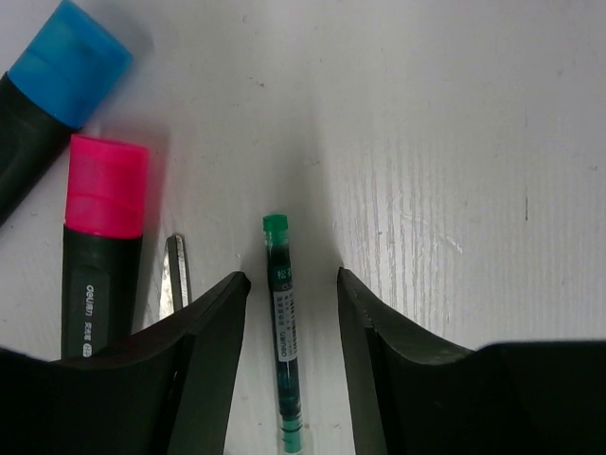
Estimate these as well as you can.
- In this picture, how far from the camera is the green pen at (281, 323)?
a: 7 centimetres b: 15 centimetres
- b: 15 centimetres
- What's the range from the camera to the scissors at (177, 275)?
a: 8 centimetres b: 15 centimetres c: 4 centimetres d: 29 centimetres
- b: 15 centimetres
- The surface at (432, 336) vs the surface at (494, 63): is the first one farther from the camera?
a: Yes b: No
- b: No
